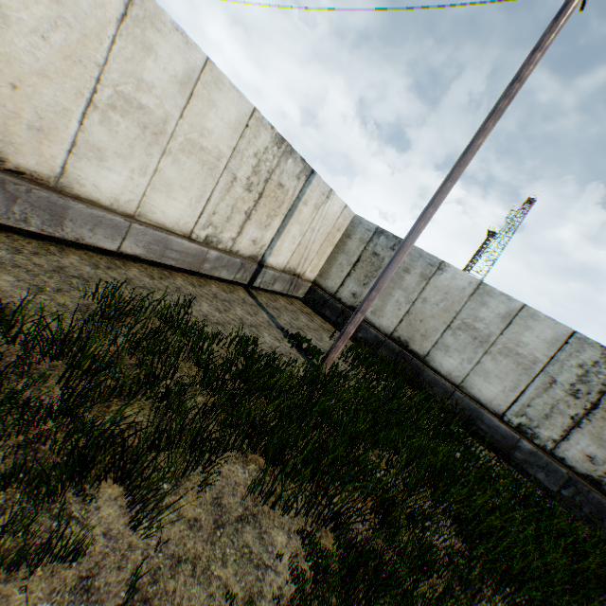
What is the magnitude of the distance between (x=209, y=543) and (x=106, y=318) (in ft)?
9.16

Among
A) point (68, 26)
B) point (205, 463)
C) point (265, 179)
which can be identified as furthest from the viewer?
point (265, 179)

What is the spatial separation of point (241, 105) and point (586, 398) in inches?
404

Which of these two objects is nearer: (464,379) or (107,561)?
(107,561)

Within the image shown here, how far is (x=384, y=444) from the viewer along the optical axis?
4.89 metres

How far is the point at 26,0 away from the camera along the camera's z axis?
132 inches

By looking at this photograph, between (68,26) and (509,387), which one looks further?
(509,387)

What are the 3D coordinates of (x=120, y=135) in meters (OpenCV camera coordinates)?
(-2.80, -2.57, 4.66)

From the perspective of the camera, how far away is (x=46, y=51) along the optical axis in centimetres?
366

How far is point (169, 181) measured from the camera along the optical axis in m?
5.58

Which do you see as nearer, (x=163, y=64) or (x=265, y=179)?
(x=163, y=64)

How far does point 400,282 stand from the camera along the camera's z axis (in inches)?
391

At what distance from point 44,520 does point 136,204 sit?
491 centimetres

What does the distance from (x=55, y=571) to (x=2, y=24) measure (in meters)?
5.21

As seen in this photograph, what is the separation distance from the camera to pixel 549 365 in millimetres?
7832

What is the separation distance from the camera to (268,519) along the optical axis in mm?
2682

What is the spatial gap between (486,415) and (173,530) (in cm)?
872

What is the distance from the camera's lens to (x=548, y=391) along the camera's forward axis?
307 inches

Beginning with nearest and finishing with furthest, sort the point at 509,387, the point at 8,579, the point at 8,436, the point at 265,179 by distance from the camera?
the point at 8,579 → the point at 8,436 → the point at 265,179 → the point at 509,387

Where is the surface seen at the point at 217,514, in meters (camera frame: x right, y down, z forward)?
(-0.70, 1.72, 2.46)

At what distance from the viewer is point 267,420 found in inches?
140

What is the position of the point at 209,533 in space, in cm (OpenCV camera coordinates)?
(-71, 175, 230)

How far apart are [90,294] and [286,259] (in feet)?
19.6
